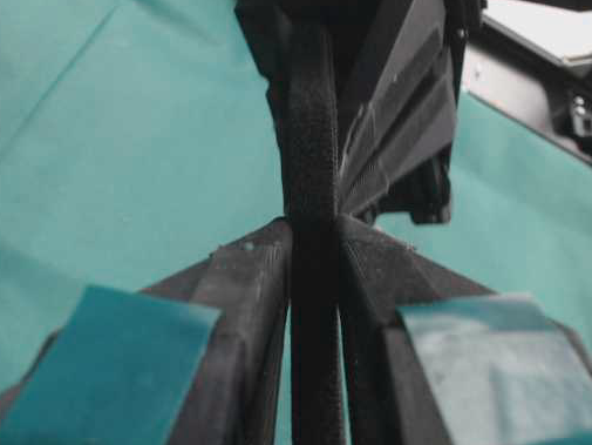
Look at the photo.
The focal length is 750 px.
<question>Which of the two, the spot at pixel (x=122, y=346) or the spot at pixel (x=566, y=42), is further from the camera?</question>
<answer>spot at pixel (x=566, y=42)</answer>
<question>Depth of the spot at pixel (x=542, y=393) from the viewer? [centimetres] Leave out the unit.</question>
<answer>7.0</answer>
<question>What's the range from the camera to the spot at pixel (x=104, y=317)? [centimetres] Leave out the unit.</question>
<answer>8.2</answer>
<question>At what distance from the camera does the spot at pixel (x=177, y=63) appear? [centimetres] Leave out the unit.</question>
<answer>58.7</answer>
<question>Could you estimate how far the spot at pixel (x=101, y=326) is from the camera? [centimetres] Leave out the unit.</question>
<answer>8.0</answer>
<question>Estimate the distance between the camera and the spot at pixel (x=514, y=17). [centimetres] Leave out the unit.</question>
<answer>100.3</answer>
<question>need distance the spot at pixel (x=514, y=17) to the spot at pixel (x=542, y=393)
[centimetres] Leave out the unit.</question>
<answer>101.5</answer>
<question>What's the length of the vector from the spot at pixel (x=177, y=63) to the spot at pixel (x=566, y=42)? [centimetres] Leave out the unit.</question>
<answer>66.1</answer>
